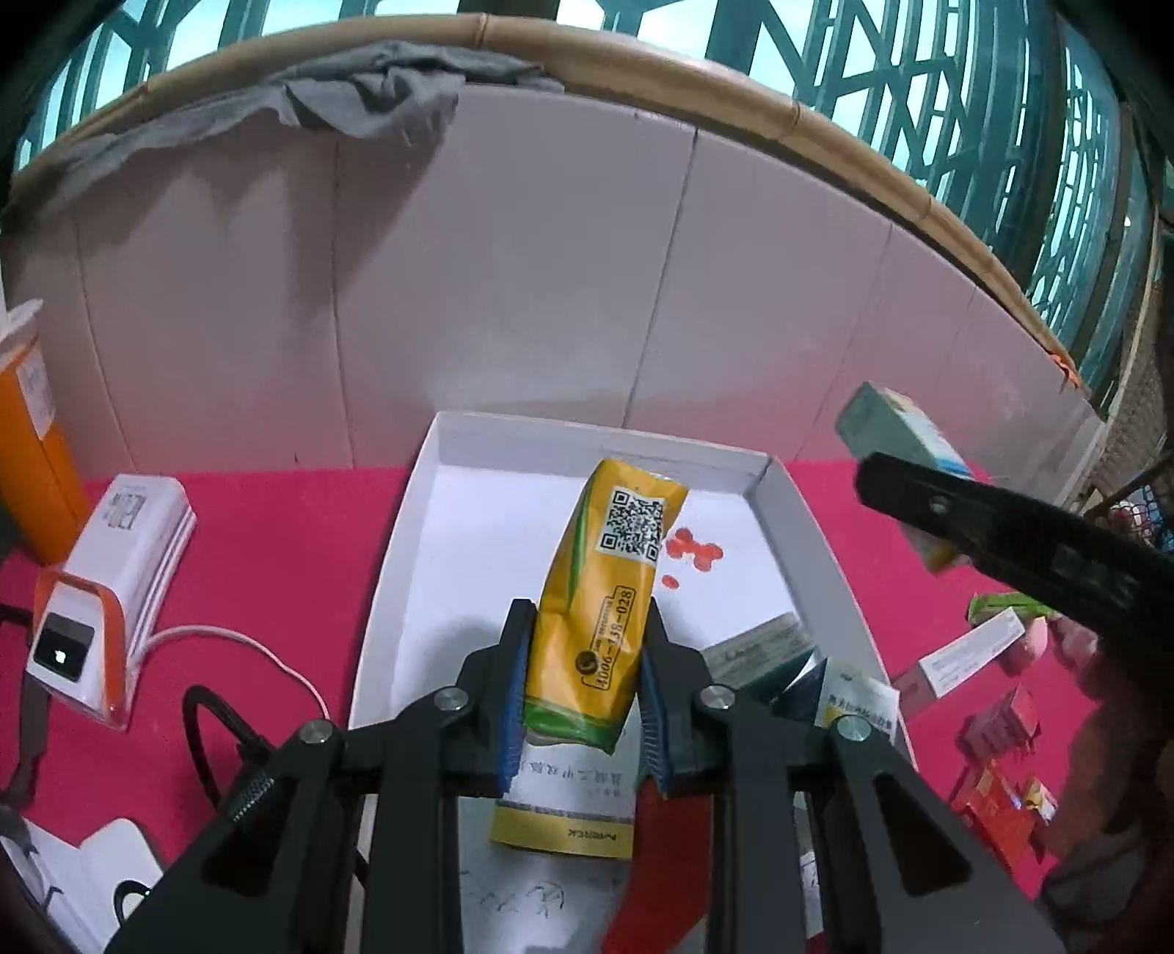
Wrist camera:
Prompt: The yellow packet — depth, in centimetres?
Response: 10.2 centimeters

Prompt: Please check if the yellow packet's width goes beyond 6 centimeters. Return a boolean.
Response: False

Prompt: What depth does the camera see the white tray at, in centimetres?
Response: 21.3 centimeters

